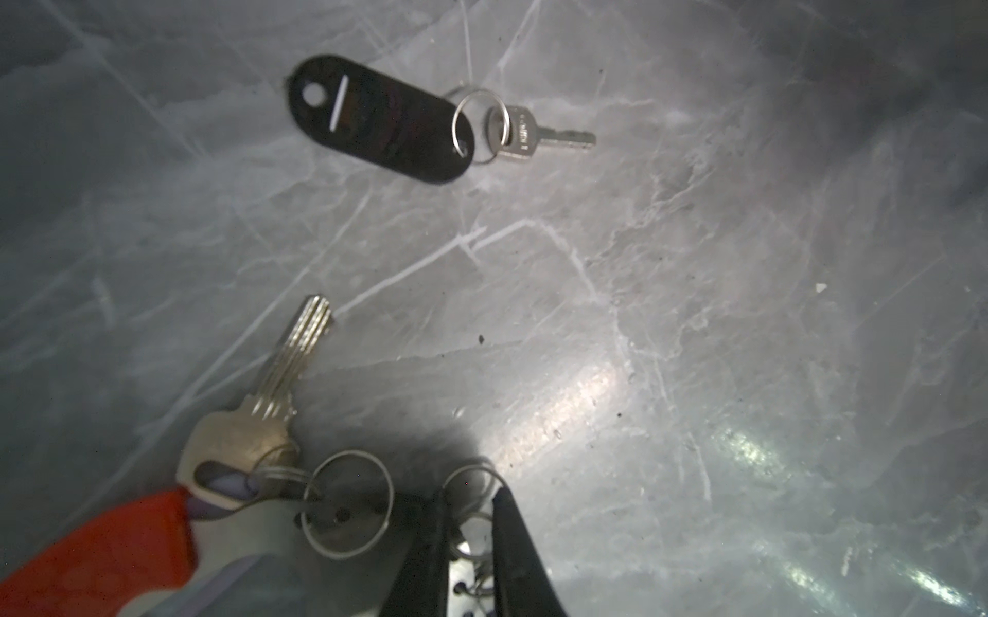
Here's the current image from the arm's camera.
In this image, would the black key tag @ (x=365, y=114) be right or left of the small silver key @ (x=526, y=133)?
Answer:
left
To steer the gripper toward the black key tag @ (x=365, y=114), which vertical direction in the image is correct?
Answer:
up
